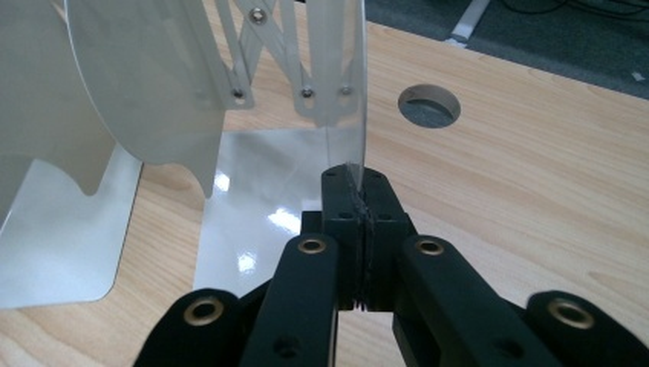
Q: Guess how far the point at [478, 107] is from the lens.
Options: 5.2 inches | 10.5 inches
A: 10.5 inches
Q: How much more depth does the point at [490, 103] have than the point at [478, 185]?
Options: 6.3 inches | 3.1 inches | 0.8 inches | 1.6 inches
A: 1.6 inches
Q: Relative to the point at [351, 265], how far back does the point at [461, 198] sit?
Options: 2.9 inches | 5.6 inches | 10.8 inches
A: 5.6 inches
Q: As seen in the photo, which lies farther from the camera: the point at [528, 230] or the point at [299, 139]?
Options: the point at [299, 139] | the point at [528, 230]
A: the point at [299, 139]
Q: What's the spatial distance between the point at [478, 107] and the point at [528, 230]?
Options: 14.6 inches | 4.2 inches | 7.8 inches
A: 4.2 inches
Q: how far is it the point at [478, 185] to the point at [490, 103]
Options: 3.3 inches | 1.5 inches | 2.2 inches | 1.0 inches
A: 3.3 inches
